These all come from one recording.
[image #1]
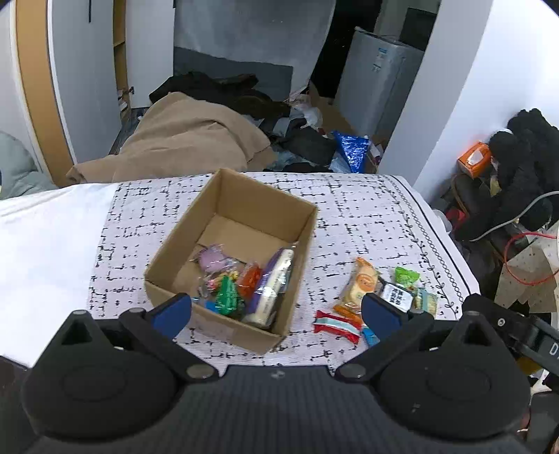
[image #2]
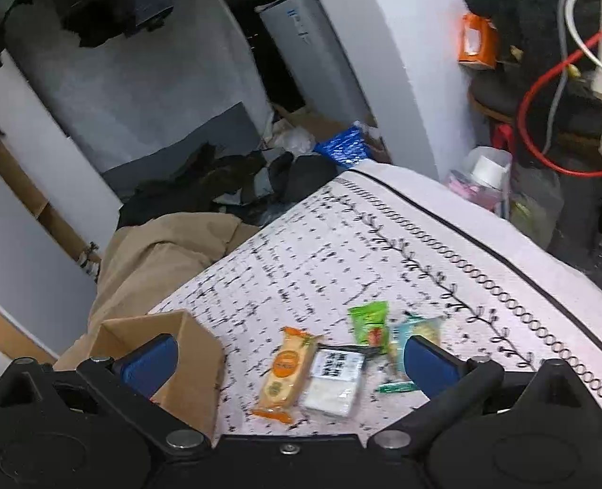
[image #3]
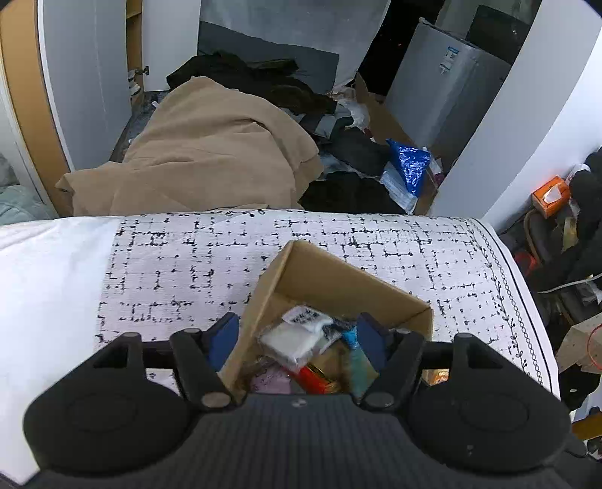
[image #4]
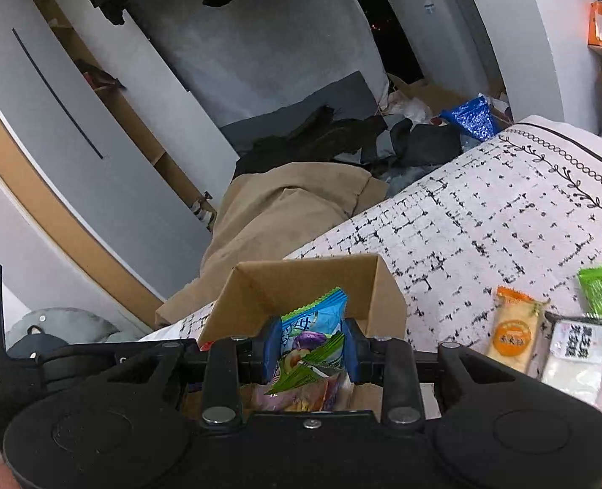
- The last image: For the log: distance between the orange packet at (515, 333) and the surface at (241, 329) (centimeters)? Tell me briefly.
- roughly 24.5 cm
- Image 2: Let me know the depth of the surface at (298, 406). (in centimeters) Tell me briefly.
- Around 31.5 cm.
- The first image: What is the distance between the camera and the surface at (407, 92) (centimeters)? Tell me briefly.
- It's 110.0 cm away.
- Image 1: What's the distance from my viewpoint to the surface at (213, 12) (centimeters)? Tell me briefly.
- Close to 118.1 cm.
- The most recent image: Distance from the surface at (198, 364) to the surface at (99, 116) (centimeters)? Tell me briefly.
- Best guess: 142.2 cm.
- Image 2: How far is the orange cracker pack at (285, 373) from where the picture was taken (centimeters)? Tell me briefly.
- 32.7 cm from the camera.
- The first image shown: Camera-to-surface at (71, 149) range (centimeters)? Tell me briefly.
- Its depth is about 69.3 cm.
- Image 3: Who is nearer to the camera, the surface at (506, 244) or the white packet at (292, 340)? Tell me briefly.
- It's the white packet at (292, 340).
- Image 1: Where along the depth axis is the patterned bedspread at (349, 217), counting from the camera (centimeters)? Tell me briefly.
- Estimated at 47.3 cm.
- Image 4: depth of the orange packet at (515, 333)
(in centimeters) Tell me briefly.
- I'd estimate 18.4 cm.
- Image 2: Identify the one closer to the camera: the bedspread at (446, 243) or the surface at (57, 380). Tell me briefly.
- That would be the surface at (57, 380).
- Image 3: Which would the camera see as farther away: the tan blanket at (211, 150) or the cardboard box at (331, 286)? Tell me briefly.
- My answer is the tan blanket.
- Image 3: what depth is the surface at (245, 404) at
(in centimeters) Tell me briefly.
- 5.7 cm or so.
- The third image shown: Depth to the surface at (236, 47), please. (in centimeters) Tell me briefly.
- Close to 122.0 cm.
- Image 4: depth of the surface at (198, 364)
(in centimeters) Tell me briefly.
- That's 8.6 cm.
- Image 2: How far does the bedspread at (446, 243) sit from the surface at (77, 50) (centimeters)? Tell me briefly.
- Roughly 186.1 cm in a straight line.
